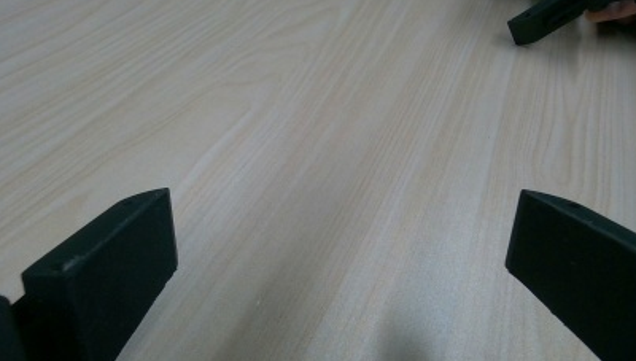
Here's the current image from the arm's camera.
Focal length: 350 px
From the camera's point of view, is the spot at pixel column 522, row 118 or the spot at pixel column 5, row 128 farther away?
the spot at pixel column 522, row 118
what depth is the spot at pixel column 161, row 185 at
Round it.
approx. 6 in
From where this photo was taken, how far away is the spot at pixel column 630, row 215? Round it.
approx. 7 in
Assess if the spot at pixel column 34, row 158 is at a larger distance from the camera than the spot at pixel column 619, row 72. Reply YES or NO.
NO
Please report the distance between the lens and the spot at pixel column 7, row 5. Round it.
approx. 9 in
Q: distance between the spot at pixel column 34, row 158 and the spot at pixel column 522, row 118? Round it.
approx. 10 in
What's the as-the-crow-flies distance from the spot at pixel column 5, row 128 to the spot at pixel column 630, row 215? Round it.
approx. 12 in
